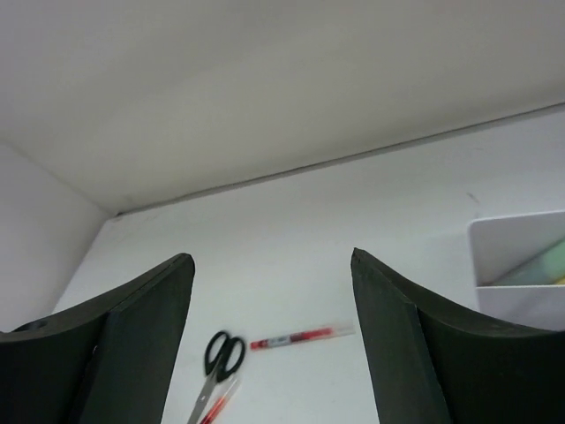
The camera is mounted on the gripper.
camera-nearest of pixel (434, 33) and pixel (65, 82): pixel (434, 33)
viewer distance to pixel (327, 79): 50.8 cm
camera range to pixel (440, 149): 50.9 cm
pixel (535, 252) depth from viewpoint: 27.7 cm
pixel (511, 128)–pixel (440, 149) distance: 9.3 cm
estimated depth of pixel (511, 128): 47.0 cm
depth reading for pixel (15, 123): 70.7 cm
